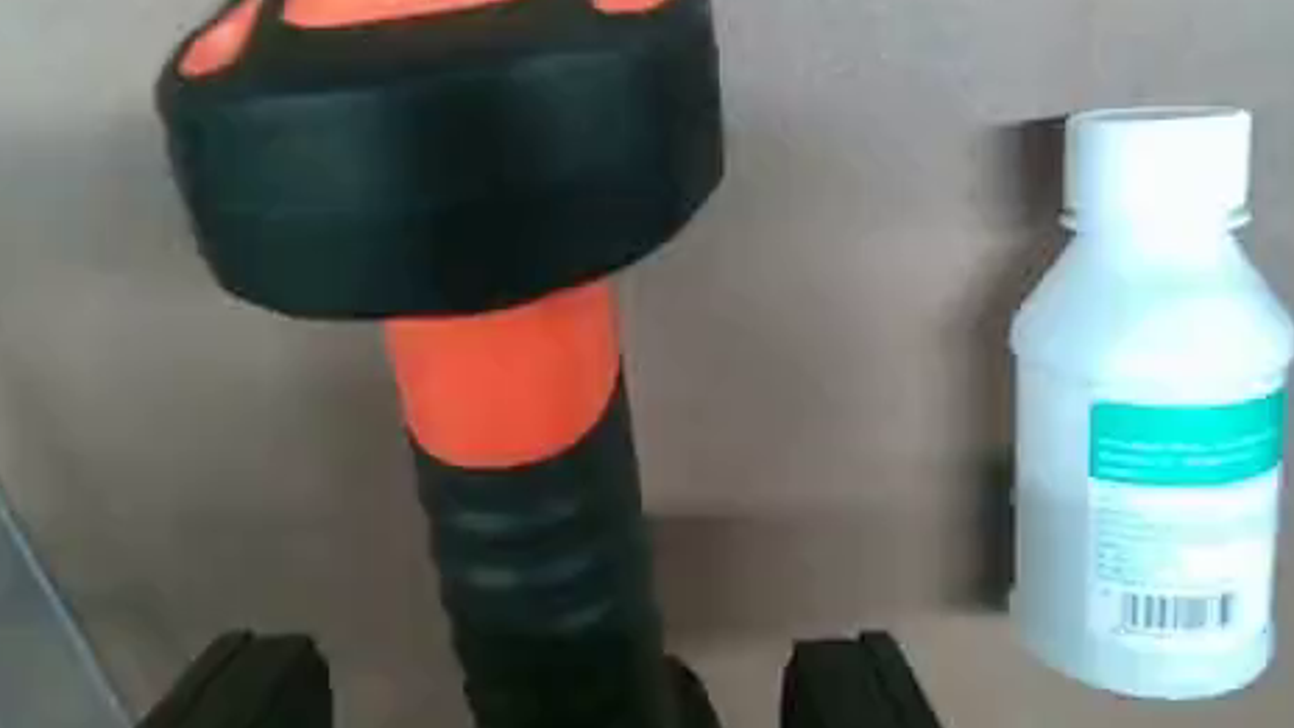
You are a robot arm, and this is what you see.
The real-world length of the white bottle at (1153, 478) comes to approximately 10.0 centimeters.
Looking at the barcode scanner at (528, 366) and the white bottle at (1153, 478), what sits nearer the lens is the barcode scanner.
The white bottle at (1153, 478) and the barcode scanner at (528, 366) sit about 11.0 centimeters from each other.
